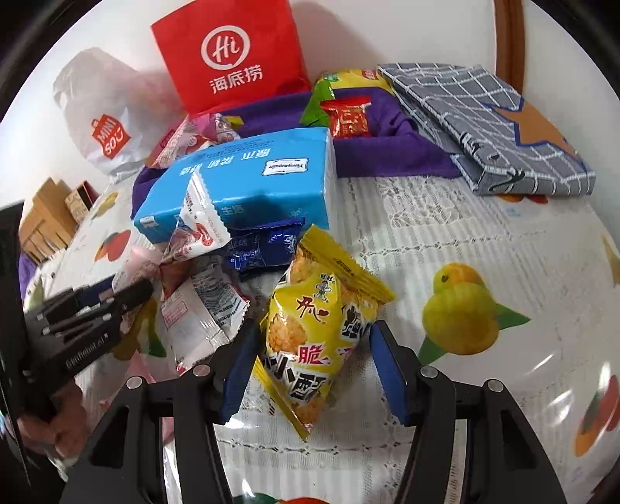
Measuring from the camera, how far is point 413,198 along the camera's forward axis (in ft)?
0.602

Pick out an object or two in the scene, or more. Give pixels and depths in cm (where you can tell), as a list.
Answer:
- yellow rice-cracker bag [321,333]: 9.1 cm
- folded grey checked cloth [500,128]
- red candy [348,118]: 21.1 cm

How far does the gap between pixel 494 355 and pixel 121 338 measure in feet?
0.891

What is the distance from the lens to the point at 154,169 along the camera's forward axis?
258mm

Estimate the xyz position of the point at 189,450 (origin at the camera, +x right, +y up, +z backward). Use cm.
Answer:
(-3.1, -4.5, -3.8)

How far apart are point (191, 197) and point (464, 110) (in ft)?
1.151

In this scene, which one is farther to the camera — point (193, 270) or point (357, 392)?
point (193, 270)

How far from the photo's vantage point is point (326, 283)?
0.096 meters

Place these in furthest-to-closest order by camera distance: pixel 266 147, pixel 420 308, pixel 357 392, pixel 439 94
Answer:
pixel 439 94 → pixel 266 147 → pixel 420 308 → pixel 357 392

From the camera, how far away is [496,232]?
149 millimetres

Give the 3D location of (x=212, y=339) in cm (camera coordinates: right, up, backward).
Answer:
(-5.9, -4.4, -12.5)

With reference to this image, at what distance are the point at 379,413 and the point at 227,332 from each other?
0.309 ft

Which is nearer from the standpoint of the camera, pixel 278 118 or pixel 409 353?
pixel 409 353

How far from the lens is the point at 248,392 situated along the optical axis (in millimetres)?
115

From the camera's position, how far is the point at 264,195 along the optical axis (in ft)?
0.417

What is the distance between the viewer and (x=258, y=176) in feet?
0.439

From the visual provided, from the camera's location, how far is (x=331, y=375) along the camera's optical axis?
3.78 inches

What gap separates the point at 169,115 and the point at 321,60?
31.9cm
